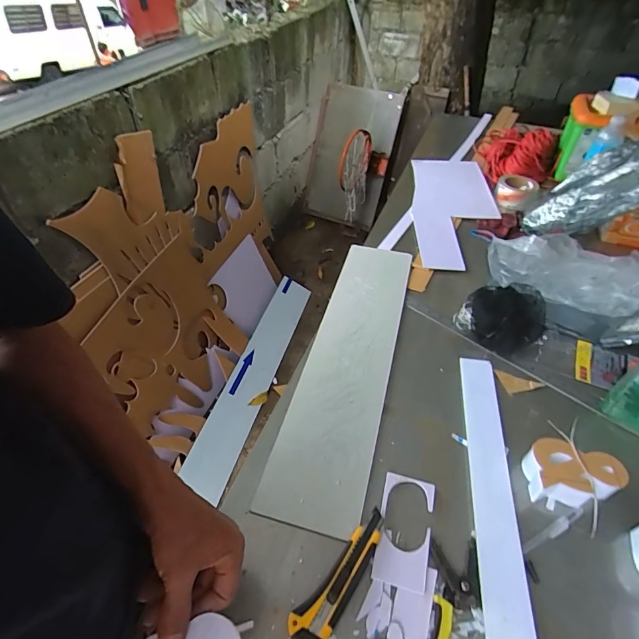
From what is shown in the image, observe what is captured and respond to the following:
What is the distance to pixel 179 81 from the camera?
116.3 cm

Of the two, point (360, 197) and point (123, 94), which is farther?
point (360, 197)

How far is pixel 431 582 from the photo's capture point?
448mm

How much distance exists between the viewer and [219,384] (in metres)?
1.513

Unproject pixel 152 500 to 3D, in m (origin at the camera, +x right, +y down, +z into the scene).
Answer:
(-0.143, 0.154, 0.338)

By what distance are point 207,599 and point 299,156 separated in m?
2.147

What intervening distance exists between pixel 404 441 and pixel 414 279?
38.0 centimetres

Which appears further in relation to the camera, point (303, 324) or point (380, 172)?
point (380, 172)

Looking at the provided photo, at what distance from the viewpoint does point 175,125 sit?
3.916ft

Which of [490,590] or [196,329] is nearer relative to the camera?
[490,590]

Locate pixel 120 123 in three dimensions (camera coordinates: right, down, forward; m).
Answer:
(-0.503, -0.495, 1.003)

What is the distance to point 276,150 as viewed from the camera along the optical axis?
1.922 meters

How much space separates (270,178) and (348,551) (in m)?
1.753

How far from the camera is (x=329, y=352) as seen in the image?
673 millimetres

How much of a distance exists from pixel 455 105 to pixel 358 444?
2312 millimetres

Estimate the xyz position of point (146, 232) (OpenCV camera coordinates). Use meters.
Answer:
(-0.505, -0.253, 1.161)

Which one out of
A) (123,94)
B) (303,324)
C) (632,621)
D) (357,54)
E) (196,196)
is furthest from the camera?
(357,54)

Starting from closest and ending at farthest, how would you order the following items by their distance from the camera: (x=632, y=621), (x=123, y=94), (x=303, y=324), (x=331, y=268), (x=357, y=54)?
1. (x=632, y=621)
2. (x=123, y=94)
3. (x=303, y=324)
4. (x=331, y=268)
5. (x=357, y=54)

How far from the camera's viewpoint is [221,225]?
157.4cm

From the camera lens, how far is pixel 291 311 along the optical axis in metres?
1.830

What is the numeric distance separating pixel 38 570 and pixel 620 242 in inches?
47.99

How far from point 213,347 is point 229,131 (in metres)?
0.796

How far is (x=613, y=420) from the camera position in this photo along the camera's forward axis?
60.8 cm
